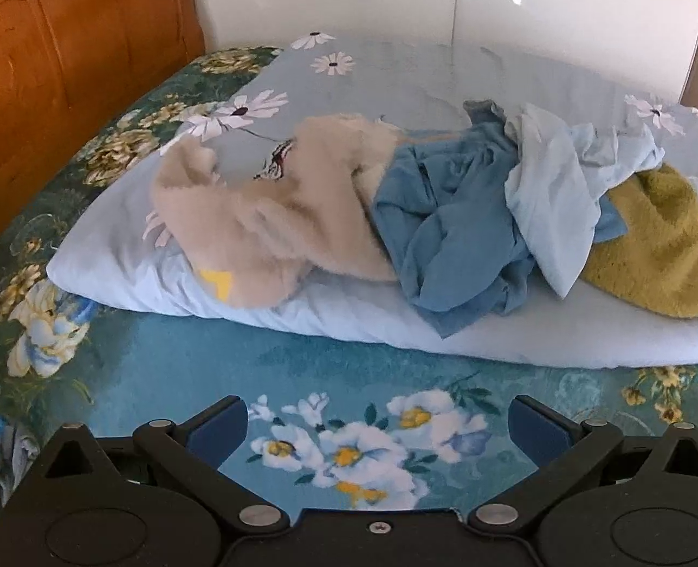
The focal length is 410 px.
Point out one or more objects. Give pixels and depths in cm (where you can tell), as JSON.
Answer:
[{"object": "light blue shirt", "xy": [554, 191], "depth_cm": 38.8}, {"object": "orange wooden headboard", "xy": [51, 72]}, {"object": "mid-blue garment", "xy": [445, 240], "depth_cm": 38.1}, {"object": "teal flowered bedspread", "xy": [169, 371], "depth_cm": 42.5}, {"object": "olive-yellow knit", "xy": [657, 246], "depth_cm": 39.6}, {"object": "pale blue flowered quilt", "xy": [430, 72], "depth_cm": 93.9}]

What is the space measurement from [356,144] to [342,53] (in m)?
0.797

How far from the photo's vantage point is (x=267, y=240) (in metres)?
0.383

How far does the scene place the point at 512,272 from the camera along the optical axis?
0.399 m

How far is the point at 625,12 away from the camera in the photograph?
3.363ft

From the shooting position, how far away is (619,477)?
7.3 centimetres

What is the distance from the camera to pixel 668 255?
1.271ft

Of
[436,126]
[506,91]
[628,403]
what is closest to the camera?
[628,403]

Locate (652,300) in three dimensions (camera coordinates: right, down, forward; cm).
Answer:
(35.0, 1.7, 37.3)

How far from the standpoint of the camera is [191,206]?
14.98 inches

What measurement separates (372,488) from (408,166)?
34.0 centimetres

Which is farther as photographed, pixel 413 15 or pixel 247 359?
pixel 413 15

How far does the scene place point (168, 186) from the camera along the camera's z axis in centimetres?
43.2

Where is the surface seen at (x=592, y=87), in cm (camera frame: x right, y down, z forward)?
(71.4, -60.2, 94.8)

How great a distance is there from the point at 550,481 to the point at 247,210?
347 mm

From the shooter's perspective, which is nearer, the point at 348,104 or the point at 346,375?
the point at 346,375

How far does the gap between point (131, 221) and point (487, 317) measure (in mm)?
476

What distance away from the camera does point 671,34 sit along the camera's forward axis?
39.35 inches
